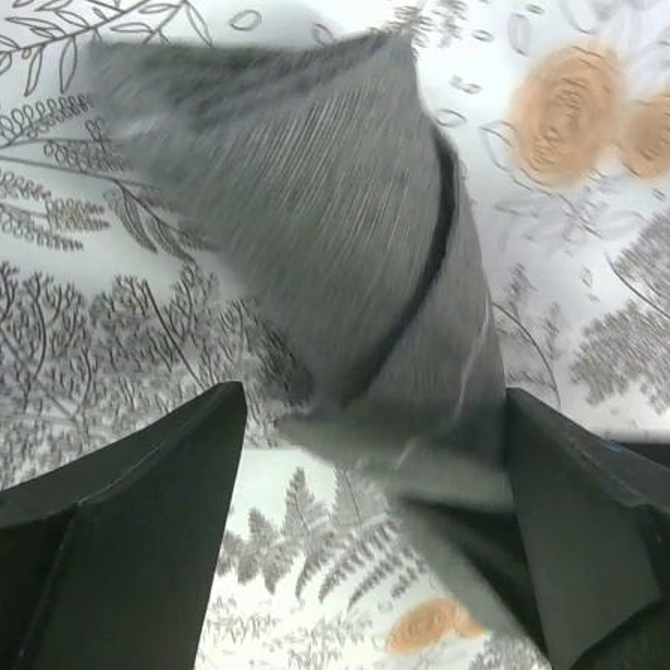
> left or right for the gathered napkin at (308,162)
left
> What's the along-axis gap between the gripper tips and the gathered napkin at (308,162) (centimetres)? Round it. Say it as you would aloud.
one centimetre
